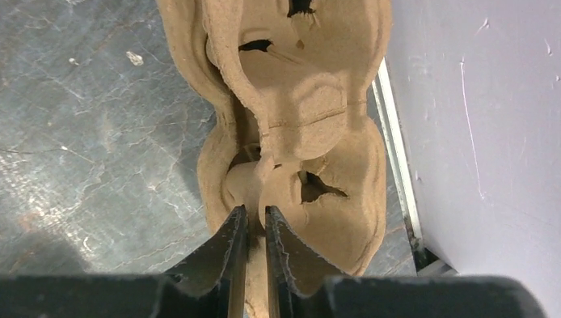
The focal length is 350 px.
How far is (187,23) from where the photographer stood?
146 millimetres

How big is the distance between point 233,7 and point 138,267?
204 mm

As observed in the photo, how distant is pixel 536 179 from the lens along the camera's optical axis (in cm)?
23.5

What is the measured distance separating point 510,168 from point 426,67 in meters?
0.097

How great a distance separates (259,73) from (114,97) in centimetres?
10.8

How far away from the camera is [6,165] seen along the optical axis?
20.1 cm

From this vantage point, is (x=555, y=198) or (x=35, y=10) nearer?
(x=35, y=10)

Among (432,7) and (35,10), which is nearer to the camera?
(35,10)

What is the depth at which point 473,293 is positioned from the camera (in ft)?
0.108

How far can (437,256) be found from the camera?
41.7 centimetres

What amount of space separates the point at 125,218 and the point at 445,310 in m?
0.243

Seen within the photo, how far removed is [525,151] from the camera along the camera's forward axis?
233 millimetres

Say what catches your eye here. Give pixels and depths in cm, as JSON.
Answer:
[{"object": "brown pulp cup carrier", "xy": [298, 99], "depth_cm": 15.0}]

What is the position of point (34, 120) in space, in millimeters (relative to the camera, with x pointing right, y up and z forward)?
(-147, 23, 200)

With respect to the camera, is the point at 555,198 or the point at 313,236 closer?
the point at 313,236

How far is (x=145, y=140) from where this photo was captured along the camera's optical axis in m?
0.227

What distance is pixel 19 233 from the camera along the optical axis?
0.706 feet

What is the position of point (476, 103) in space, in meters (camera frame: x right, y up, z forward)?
(0.137, 0.039, 0.255)
